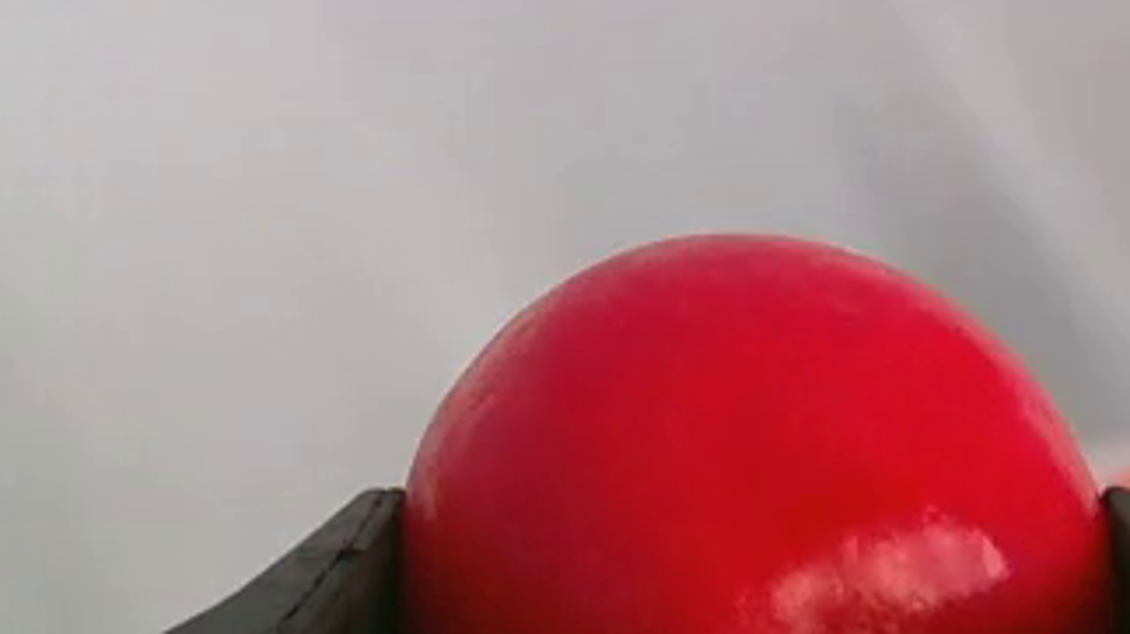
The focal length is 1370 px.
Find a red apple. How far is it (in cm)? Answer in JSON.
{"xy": [753, 562], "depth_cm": 10.9}
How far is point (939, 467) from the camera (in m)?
0.116
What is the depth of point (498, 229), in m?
0.481
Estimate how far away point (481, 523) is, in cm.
11.8
